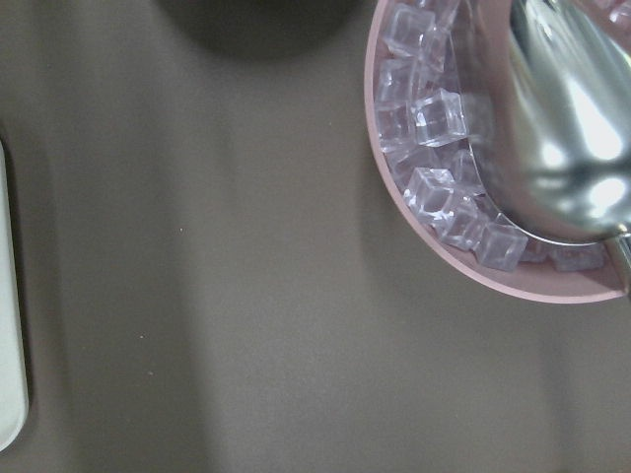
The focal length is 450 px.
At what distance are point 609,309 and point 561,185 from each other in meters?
0.166

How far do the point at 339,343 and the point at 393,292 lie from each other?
5.0cm

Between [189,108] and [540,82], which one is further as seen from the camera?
[189,108]

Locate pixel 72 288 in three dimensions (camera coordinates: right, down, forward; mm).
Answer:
(-155, 34, 289)

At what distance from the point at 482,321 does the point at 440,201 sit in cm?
12.5

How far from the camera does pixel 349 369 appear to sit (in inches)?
12.18

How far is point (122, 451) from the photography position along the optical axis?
30.4 centimetres

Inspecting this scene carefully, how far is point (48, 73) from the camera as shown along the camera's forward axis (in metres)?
0.273

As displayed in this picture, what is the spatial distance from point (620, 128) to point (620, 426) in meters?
0.247

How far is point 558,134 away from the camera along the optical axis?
20.6cm

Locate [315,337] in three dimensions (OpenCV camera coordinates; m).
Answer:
(0.000, 0.069, 0.305)

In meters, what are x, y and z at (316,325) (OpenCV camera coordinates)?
(0.001, 0.061, 0.304)

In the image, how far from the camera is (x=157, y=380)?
0.300 m

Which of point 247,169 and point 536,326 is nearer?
point 247,169

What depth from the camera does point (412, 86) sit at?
23.5cm

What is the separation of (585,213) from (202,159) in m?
0.212

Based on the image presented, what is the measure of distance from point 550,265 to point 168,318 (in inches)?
9.09

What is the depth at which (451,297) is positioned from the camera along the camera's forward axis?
12.17 inches

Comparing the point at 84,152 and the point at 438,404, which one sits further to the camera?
the point at 438,404

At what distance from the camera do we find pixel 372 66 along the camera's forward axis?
0.193 metres

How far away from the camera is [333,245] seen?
11.75 inches

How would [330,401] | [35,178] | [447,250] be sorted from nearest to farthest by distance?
1. [447,250]
2. [35,178]
3. [330,401]

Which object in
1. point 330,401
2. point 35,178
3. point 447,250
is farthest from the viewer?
point 330,401
